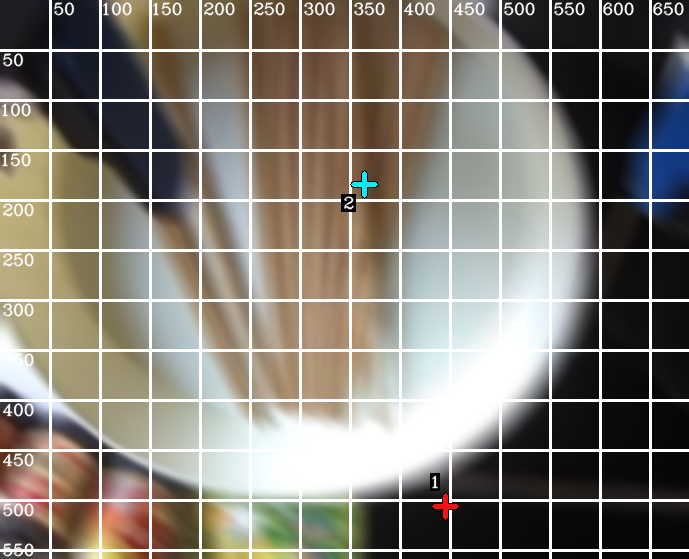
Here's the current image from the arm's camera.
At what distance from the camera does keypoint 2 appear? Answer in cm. 26.5 cm
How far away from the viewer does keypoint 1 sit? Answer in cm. 38.3 cm
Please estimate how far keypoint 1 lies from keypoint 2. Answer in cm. 25.3 cm
